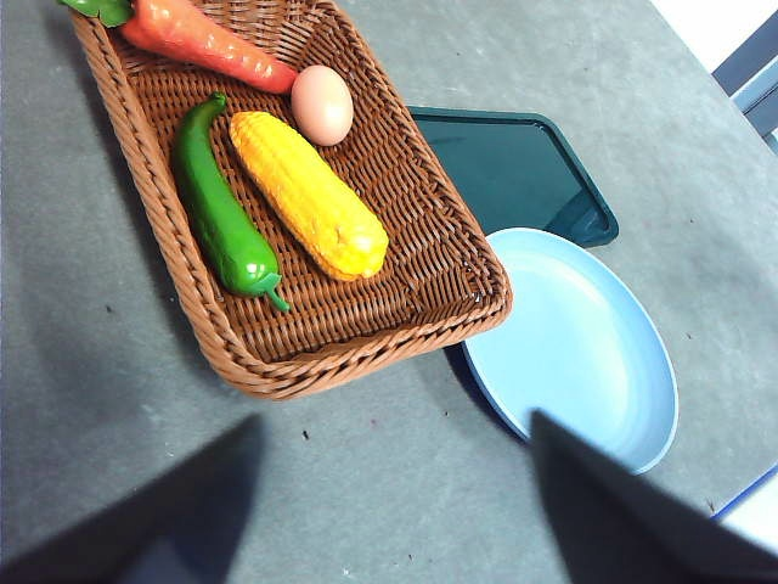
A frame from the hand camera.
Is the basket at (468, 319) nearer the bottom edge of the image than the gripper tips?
no
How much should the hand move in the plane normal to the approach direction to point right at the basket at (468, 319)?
right: 4.0 centimeters, down: 5.6 centimeters
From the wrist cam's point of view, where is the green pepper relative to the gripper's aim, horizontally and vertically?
left: 9.8 centimeters, up: 0.3 centimeters
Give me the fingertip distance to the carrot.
32.1 centimeters
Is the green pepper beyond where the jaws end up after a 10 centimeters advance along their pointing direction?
yes
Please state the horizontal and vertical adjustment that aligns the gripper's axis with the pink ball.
left: 5.3 centimeters, up: 6.0 centimeters
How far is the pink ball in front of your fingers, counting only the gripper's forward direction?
30.1 centimeters
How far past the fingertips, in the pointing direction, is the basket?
19.0 centimeters
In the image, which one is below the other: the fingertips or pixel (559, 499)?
pixel (559, 499)
